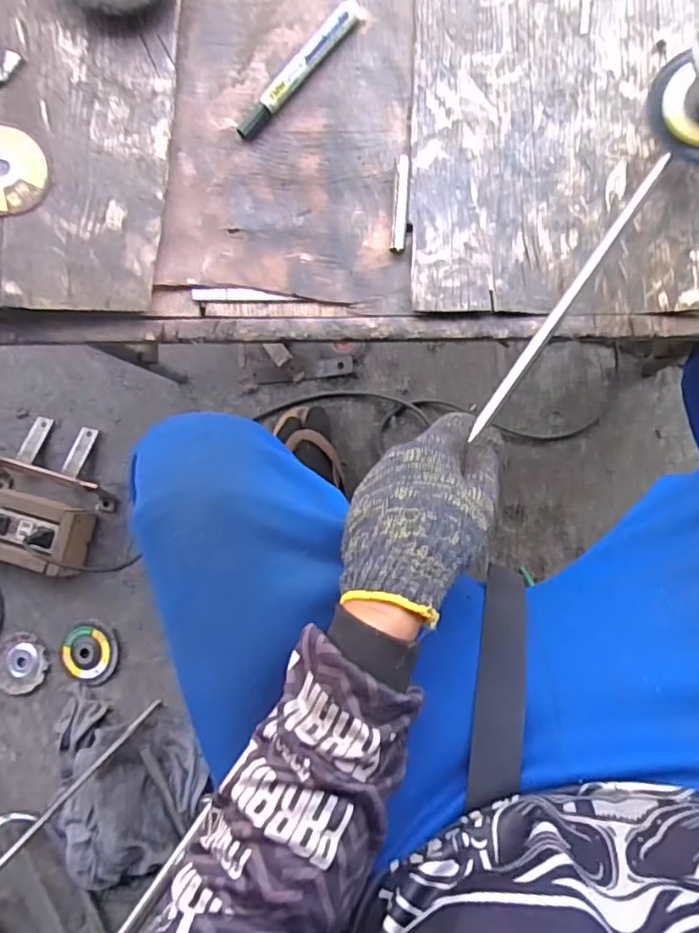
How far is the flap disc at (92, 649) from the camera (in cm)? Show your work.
Endpoints: (89, 620), (89, 686)
Real size ≈ 9.7 cm
Size in the image = 686 - 620 = 66 px
Focal length ≈ 610 px
Depth = focal length × real size / size in the image = 610 × 9.7 / 66 = 89.7 cm
